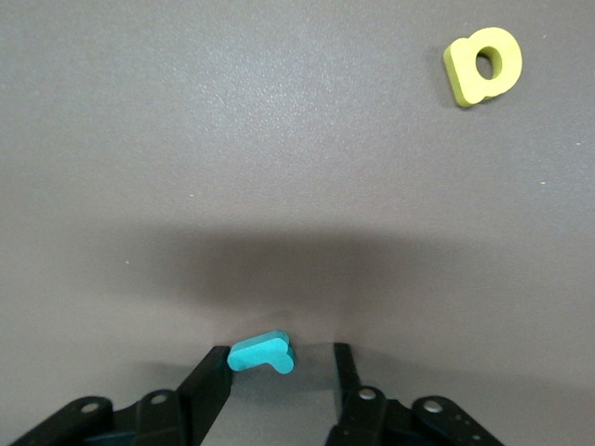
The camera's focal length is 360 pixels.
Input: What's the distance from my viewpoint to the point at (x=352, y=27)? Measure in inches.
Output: Maybe 5.3 inches.
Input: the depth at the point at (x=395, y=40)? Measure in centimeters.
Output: It's about 13.6 centimeters away.
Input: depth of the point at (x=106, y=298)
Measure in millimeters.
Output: Close to 145 millimeters.
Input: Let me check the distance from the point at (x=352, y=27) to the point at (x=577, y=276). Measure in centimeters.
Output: Roughly 13.8 centimeters in a straight line.
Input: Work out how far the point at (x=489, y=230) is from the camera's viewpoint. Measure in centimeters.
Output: The point at (x=489, y=230) sits about 14.7 centimeters away.
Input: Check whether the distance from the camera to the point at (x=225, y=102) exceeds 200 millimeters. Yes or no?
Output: No.
